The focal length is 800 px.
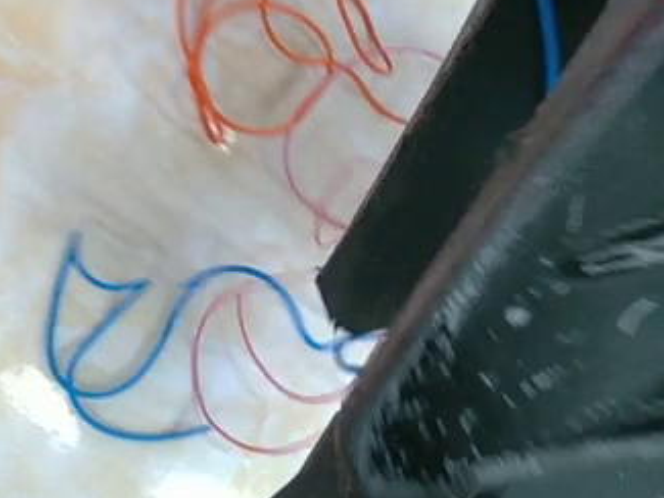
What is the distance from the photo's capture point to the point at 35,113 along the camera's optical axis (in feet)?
0.845

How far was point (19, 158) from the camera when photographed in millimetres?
255

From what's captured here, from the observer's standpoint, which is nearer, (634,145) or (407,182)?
(634,145)

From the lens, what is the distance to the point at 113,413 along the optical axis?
0.256m

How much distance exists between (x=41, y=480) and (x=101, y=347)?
1.79 inches

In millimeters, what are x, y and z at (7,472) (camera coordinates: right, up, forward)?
(-101, -70, 246)

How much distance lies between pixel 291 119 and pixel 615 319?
8.27 inches

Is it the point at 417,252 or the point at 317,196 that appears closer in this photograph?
the point at 417,252

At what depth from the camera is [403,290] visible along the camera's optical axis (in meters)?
0.140

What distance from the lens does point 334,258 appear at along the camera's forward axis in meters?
0.137

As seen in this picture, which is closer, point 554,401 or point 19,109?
point 554,401

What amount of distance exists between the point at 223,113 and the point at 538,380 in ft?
0.683

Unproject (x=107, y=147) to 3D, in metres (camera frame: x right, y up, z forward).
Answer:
(-0.072, 0.032, 0.263)

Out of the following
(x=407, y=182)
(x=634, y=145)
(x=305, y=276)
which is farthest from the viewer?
(x=305, y=276)

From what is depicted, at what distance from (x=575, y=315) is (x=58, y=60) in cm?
22.2

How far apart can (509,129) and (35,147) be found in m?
0.174

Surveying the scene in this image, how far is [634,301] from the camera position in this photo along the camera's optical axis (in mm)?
79

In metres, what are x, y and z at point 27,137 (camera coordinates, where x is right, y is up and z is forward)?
(-0.095, 0.034, 0.256)

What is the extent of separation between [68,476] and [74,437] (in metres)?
0.013

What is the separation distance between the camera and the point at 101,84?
264mm

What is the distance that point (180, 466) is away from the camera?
260mm

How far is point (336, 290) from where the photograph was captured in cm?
13.9

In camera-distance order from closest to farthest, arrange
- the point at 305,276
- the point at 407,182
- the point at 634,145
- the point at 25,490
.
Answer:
1. the point at 634,145
2. the point at 407,182
3. the point at 25,490
4. the point at 305,276
